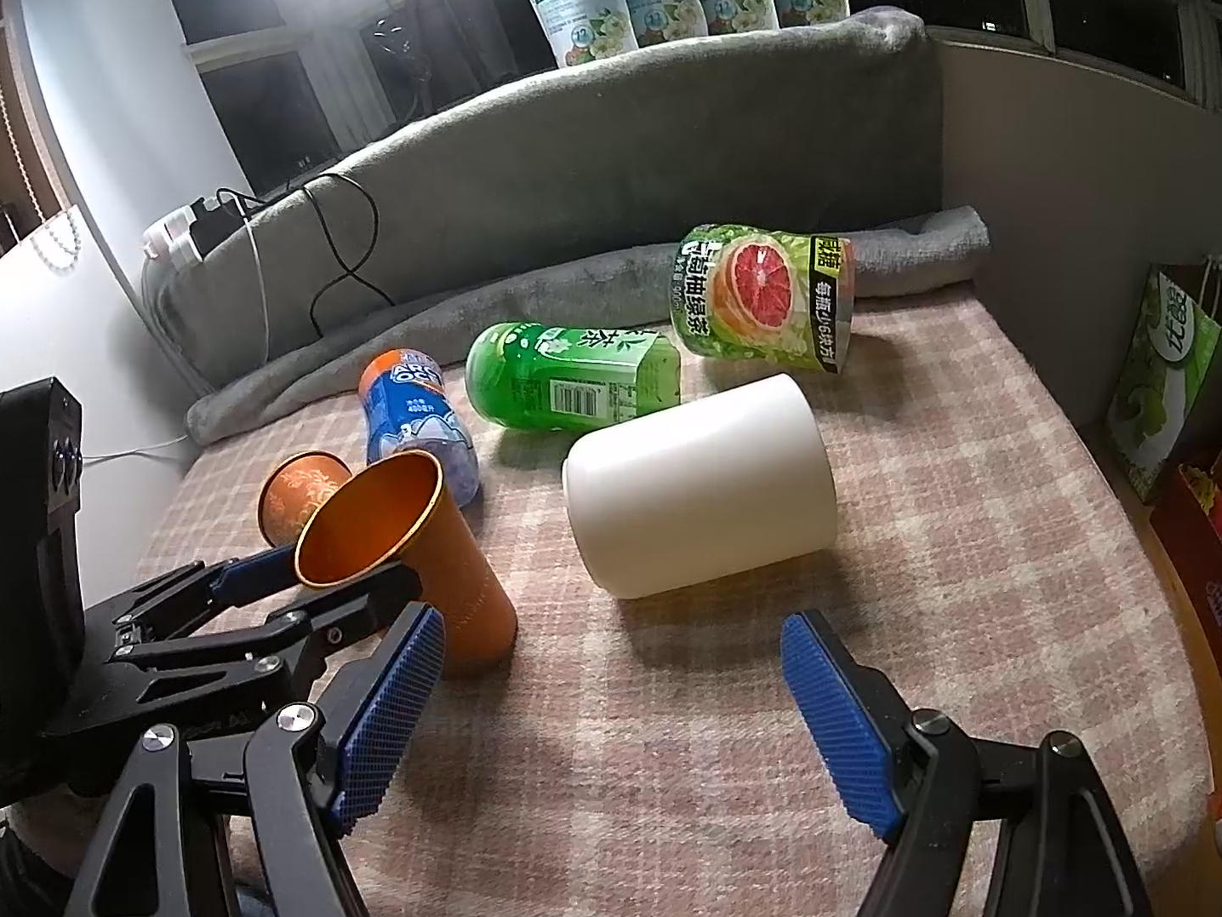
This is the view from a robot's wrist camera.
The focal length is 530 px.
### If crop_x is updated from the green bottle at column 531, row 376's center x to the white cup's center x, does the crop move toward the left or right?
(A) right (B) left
(A) right

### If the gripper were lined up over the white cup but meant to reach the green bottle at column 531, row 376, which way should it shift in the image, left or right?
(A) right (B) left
(B) left

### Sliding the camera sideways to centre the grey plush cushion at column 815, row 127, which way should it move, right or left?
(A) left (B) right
(B) right

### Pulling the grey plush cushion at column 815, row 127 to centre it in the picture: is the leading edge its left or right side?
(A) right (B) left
(B) left

